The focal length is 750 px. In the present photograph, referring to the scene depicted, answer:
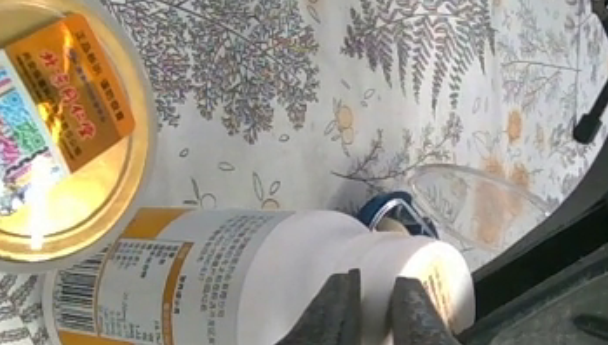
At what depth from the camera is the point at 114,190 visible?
11.0 centimetres

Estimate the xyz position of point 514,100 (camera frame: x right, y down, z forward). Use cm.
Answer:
(13.4, -4.6, 46.4)

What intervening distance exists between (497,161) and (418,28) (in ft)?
0.370

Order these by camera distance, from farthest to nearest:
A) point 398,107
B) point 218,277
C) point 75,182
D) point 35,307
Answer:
point 398,107 > point 35,307 > point 218,277 > point 75,182

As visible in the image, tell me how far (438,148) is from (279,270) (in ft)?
0.778

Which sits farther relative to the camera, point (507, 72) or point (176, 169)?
point (507, 72)

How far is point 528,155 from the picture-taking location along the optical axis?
481mm

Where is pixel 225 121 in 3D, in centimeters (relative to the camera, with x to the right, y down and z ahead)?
(-2.6, -1.8, 26.4)

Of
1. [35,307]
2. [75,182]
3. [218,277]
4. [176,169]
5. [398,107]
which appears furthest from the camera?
[398,107]

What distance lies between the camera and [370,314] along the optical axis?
0.482 ft

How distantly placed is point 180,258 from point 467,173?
0.262 m

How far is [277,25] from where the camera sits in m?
0.286

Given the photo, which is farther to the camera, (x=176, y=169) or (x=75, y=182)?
(x=176, y=169)

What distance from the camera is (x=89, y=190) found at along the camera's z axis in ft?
0.350

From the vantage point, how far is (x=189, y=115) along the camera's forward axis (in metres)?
0.250

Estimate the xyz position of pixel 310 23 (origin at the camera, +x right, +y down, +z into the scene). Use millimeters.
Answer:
(4, -59, 301)

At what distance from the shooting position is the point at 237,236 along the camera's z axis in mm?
175

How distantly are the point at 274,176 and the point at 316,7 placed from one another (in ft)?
0.238

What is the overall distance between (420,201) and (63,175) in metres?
0.257

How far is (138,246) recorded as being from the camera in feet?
0.619

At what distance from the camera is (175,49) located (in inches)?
9.71

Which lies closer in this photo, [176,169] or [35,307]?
[35,307]

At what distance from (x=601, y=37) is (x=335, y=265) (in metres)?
0.528
